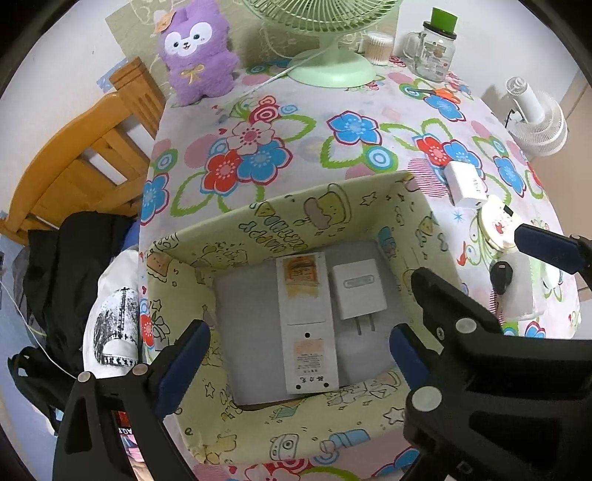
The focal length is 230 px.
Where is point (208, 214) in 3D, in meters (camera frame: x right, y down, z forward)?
(-0.106, -0.052, 0.251)

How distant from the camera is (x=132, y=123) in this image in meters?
0.371

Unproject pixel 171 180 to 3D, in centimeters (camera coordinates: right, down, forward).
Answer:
(-18.2, -11.2, 27.6)

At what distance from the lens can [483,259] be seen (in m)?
0.207

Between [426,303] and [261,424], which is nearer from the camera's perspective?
[426,303]

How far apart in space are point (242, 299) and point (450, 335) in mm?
185

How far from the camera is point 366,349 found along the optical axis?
0.605ft

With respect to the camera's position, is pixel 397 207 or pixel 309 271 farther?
pixel 309 271

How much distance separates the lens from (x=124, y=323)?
34.3 centimetres

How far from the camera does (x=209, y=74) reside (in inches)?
10.93

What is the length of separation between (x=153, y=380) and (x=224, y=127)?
347 millimetres

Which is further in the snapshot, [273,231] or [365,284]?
[365,284]

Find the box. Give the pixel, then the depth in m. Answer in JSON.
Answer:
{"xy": [373, 192], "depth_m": 0.147}

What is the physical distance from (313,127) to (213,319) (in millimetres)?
273

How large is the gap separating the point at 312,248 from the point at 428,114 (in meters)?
0.323

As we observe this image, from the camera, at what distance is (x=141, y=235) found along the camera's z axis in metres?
0.255

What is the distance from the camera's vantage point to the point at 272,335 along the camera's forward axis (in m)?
0.199

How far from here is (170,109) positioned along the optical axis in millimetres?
339
